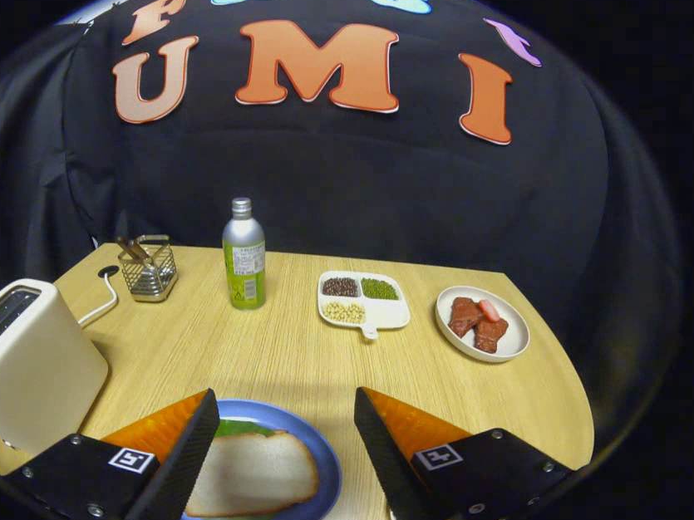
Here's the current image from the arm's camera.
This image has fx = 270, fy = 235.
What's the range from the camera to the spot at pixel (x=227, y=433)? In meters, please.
0.201m
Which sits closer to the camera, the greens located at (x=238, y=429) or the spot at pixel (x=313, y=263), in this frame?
The greens located at (x=238, y=429)
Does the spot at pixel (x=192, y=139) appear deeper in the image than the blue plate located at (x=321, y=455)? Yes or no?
Yes
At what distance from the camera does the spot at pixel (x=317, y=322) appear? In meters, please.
0.419m
